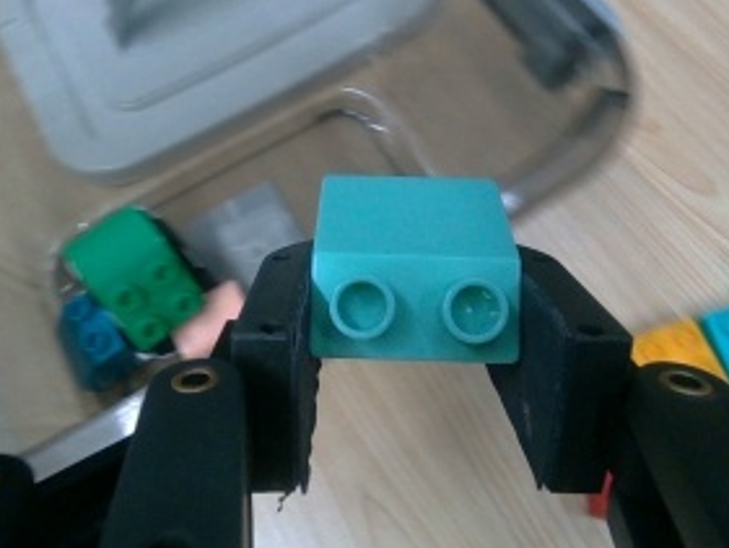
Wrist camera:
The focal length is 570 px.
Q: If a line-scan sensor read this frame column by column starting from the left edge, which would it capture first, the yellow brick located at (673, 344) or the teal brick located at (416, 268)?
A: the teal brick
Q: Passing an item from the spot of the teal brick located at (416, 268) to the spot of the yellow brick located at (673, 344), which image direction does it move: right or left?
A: right
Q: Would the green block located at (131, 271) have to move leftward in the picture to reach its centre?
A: no
